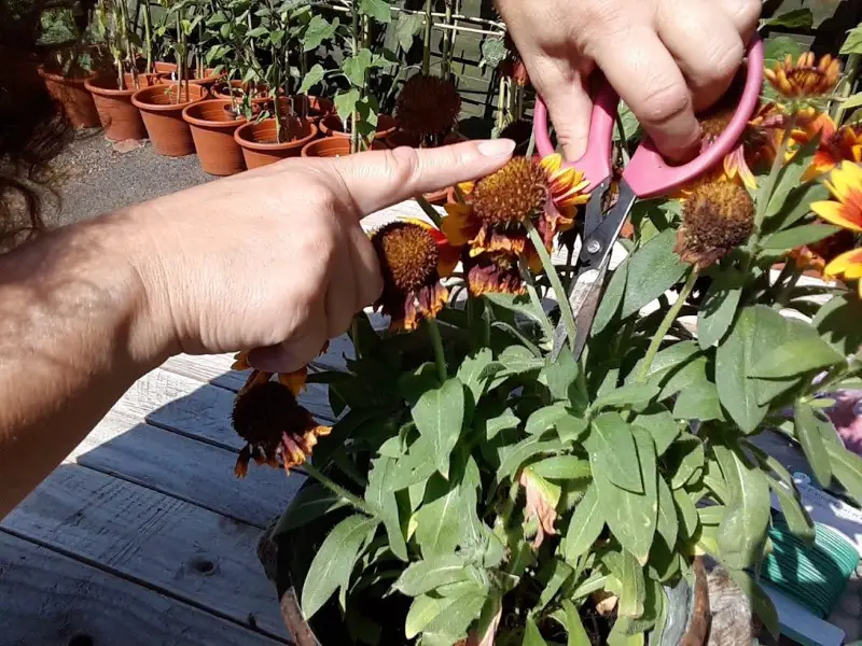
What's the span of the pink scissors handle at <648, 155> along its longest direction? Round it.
Approximately 10 cm.
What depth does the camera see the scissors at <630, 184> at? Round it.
Roughly 54 cm.
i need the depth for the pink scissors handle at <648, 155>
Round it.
It's roughly 54 cm from the lens.
